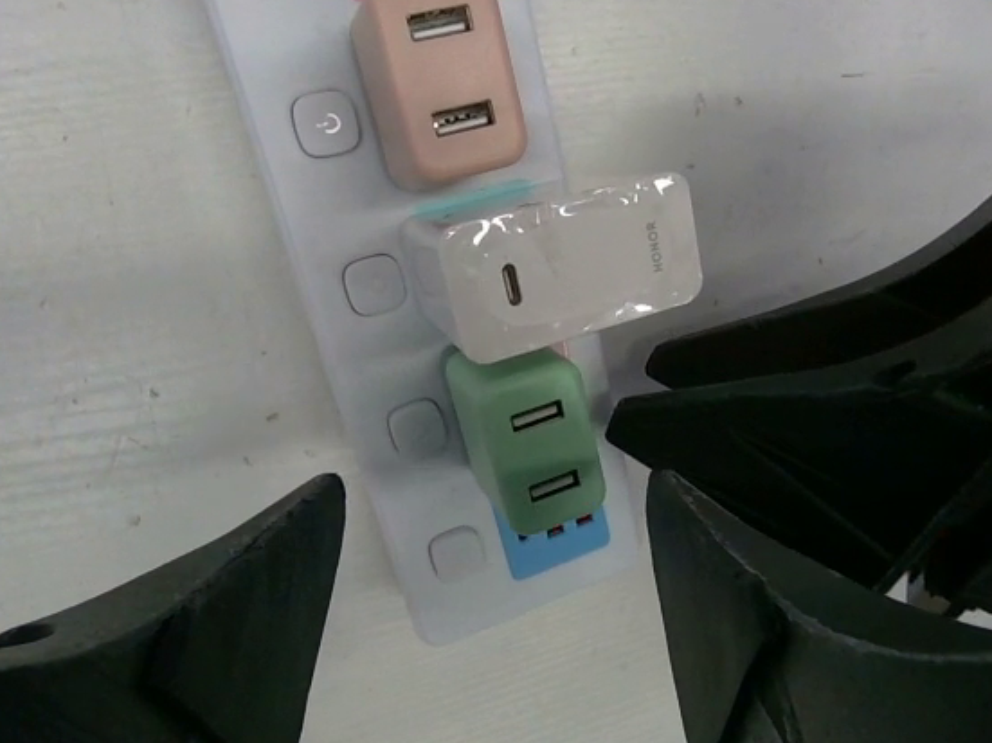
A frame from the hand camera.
As pictured, is the tan adapter at (438, 76) to the left or the right of the gripper fingers? Format: JSON
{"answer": "left"}
in the picture, is the green adapter at (528, 443) down or up relative to the tan adapter at (438, 76)? Format: JSON
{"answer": "down"}
